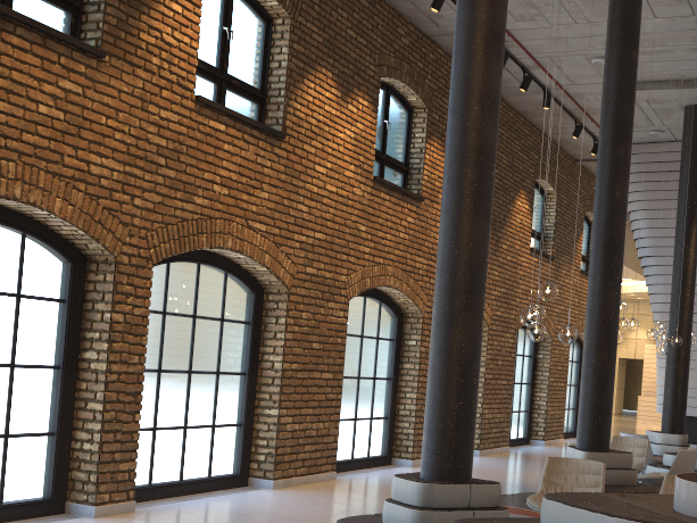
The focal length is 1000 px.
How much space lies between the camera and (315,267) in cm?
1177

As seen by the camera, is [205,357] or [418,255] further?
[418,255]

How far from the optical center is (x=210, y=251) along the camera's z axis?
1048cm

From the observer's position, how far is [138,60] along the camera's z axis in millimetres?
8964

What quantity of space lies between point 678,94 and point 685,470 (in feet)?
20.3

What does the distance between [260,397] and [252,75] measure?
3.52 metres

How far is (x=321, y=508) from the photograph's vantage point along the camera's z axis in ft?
32.4

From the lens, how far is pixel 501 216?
17.5 m

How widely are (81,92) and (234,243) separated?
8.14 ft

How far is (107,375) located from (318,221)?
386 centimetres

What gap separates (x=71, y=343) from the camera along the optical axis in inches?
344

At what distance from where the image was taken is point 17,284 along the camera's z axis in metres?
8.28

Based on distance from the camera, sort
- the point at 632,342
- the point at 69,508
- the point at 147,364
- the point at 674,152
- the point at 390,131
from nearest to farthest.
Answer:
the point at 69,508, the point at 147,364, the point at 390,131, the point at 674,152, the point at 632,342

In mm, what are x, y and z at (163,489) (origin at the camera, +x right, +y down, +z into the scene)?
(-1823, 2247, 9857)

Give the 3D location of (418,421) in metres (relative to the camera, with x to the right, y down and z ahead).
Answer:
(1.03, 2.35, 14.56)

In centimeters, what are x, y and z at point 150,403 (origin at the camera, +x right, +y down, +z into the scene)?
(-191, 138, 977)

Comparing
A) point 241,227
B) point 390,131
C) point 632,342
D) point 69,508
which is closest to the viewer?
point 69,508

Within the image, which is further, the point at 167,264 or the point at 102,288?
the point at 167,264

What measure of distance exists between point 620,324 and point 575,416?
11.9 m

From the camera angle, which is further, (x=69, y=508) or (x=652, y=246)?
(x=652, y=246)

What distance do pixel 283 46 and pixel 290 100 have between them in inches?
23.1

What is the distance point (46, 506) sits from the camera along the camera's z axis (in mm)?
8490

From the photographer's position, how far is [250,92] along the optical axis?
430 inches
